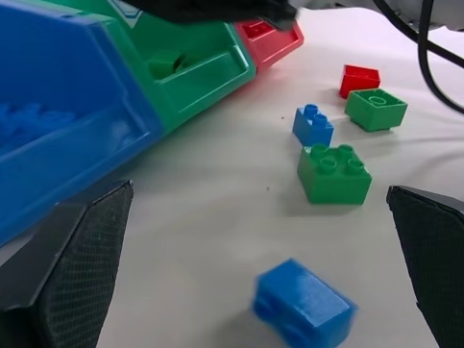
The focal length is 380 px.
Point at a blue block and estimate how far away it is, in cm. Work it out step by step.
Pixel: (304, 308)
Edge pixels: (258, 278), (342, 340)
Span in the image = √((342 - 258)² + (340 - 278)²) = 104 px
Actual span ≈ 3.8 cm
Distance from the camera = focal length · actual span / span in the image = 380 · 3.8 / 104 = 13.9 cm
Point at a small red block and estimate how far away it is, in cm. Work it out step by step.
Pixel: (360, 80)
Edge pixels: (341, 81), (378, 86)
Span in the image = √((378 - 341)² + (86 - 81)²) = 37 px
Actual span ≈ 3.3 cm
Distance from the camera = focal length · actual span / span in the image = 380 · 3.3 / 37 = 33.9 cm
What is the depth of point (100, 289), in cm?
7.9
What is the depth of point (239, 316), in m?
0.149
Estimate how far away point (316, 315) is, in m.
0.135
